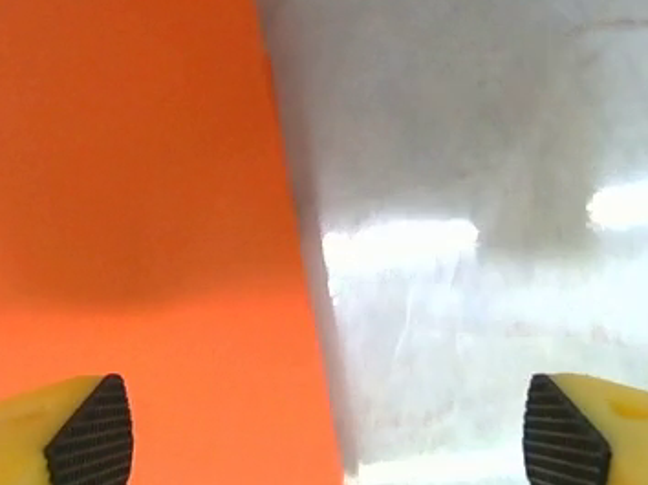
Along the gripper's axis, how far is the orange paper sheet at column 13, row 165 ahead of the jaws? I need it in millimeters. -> 33 millimeters
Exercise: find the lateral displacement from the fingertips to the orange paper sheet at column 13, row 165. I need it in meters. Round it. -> Left by 0.05 meters
